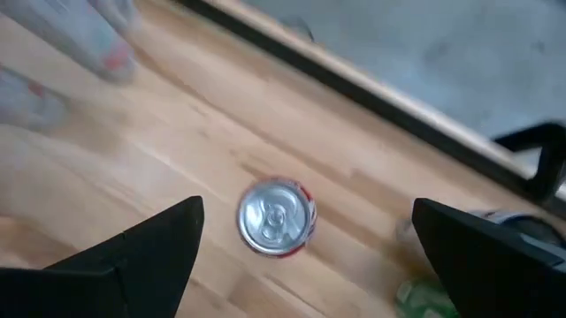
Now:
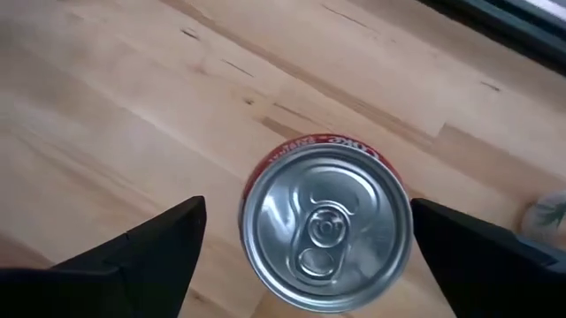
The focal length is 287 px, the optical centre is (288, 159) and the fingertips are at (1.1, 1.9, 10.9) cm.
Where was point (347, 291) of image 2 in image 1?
[284, 246]
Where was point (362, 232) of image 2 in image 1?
[291, 220]
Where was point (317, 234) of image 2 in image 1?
[271, 219]
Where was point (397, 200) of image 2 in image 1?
[306, 208]
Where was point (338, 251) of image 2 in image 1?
[280, 227]
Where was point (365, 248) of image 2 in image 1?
[292, 227]
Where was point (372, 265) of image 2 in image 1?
[295, 234]
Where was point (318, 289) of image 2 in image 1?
[271, 244]
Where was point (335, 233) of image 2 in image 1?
[279, 219]
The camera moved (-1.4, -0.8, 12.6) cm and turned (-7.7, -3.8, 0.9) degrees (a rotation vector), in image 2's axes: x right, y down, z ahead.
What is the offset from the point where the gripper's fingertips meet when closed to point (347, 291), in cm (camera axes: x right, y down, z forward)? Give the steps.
In image 1: (284, 246)
Lens distortion: small
Without the rotation = (284, 246) rotated by (7.7, 3.8, -0.9) degrees = (304, 205)
Disparity in y = 205 - 291 = -86 px
Pixels from centre = 205 - 159 = 46 px
Depth = (focal length * move down - pixels from centre * move ahead) / disparity = (287 * (-0.8) - 46 * 12.6) / (-86) = (-229.6 - 579.6) / (-86) = -809.2 / (-86) = 9.4 cm
Right of the camera = (x - centre x) * depth / focal length = (347 - 288) * 9.4 / 287 = 1.9 cm
Down from the camera = (y - centre y) * depth / focal length = (291 - 159) * 9.4 / 287 = 4.3 cm
From the fingertips = (right, down, depth) - fingertips = (1.9, 4.3, 9.4) - (1.1, 1.9, 10.9) = (0.8, 2.4, -1.5) cm
Would closing now pinch that exact spot? no
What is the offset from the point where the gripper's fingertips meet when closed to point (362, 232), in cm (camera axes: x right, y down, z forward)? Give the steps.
In image 1: (291, 220)
Lens distortion: small
Without the rotation = (291, 220) rotated by (7.7, 3.8, -0.9) degrees = (311, 180)
Disparity in y = 180 - 232 = -52 px
Pixels from centre = 180 - 159 = 21 px
Depth = (focal length * move down - pixels from centre * move ahead) / disparity = (287 * (-0.8) - 21 * 12.6) / (-52) = (-229.6 - 264.6) / (-52) = -494.2 / (-52) = 9.5 cm
Right of the camera = (x - centre x) * depth / focal length = (362 - 288) * 9.5 / 287 = 2.4 cm
Down from the camera = (y - centre y) * depth / focal length = (232 - 159) * 9.5 / 287 = 2.4 cm
From the fingertips = (right, down, depth) - fingertips = (2.4, 2.4, 9.5) - (1.1, 1.9, 10.9) = (1.3, 0.5, -1.4) cm
Would closing now pinch that exact spot? yes
